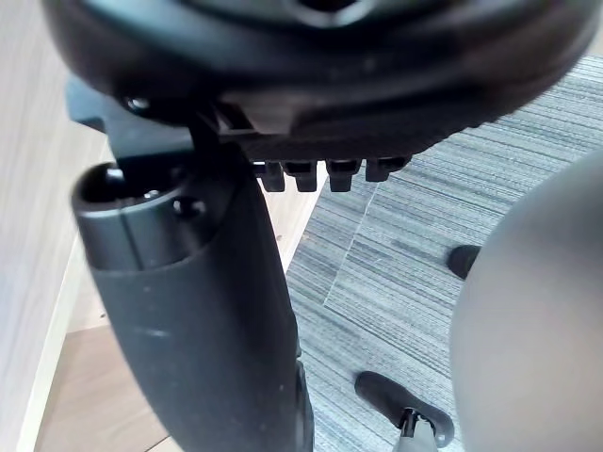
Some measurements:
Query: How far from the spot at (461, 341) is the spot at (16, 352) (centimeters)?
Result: ~40.8 centimeters
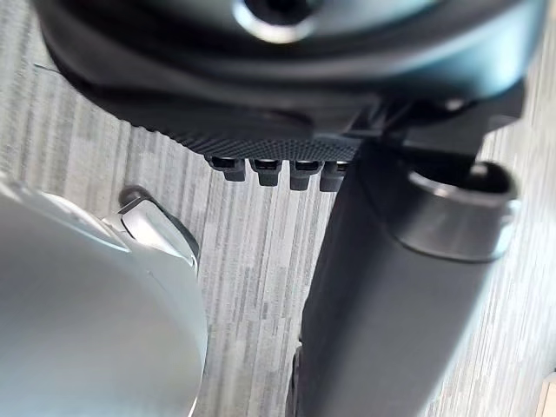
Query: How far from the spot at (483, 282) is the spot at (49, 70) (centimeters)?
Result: ~66.6 centimeters
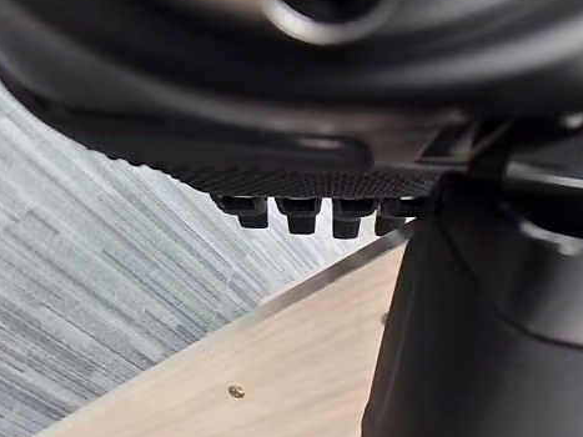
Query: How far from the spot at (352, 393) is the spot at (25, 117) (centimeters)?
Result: ~101.6 centimeters
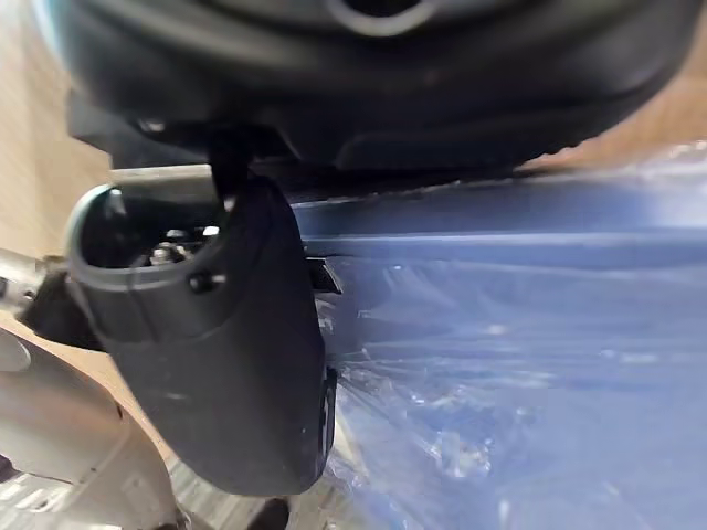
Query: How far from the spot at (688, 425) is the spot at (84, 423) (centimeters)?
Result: ~30.2 centimeters
